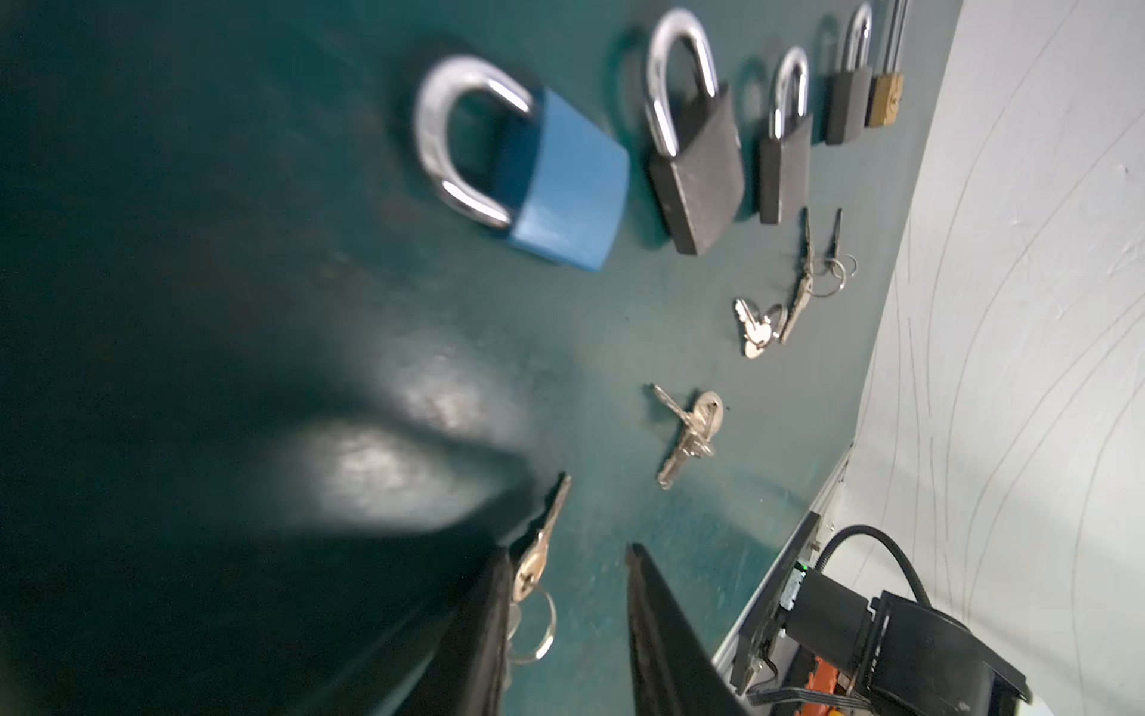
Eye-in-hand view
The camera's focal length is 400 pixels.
[request] If the image were mirrored left-to-right, which side would the brass padlock near (888, 83) be on relative to the blue padlock near (562, 165), right or left?
[reply] Left
[request] Suppose both were swapped for identical balls at the same spots. Which ball would appear larger, the brass padlock near (888, 83) or the blue padlock near (562, 165)?
[reply] The blue padlock
[request] Suppose the camera faces due south. Is the brass padlock near (888, 83) on the west or east side of the blue padlock near (562, 165)?
[reply] West
[request] Pushing the key near (534, 558) in a straight line until it touches the smaller black padlock near (853, 80): which way does the key near (534, 558) travel in the camera's view, right or left?
[reply] Right
[request] First claim: the blue padlock near (562, 165) is not nearer the camera than the brass padlock near (888, 83). Second claim: the brass padlock near (888, 83) is not nearer the camera than the blue padlock near (562, 165). Which is mistaken, the second claim or the first claim?
[reply] The first claim
[request] If you extend the line from the key near (534, 558) through the smaller black padlock near (853, 80) beyond the smaller black padlock near (853, 80), does it keep heading right or left horizontally?
[reply] Right
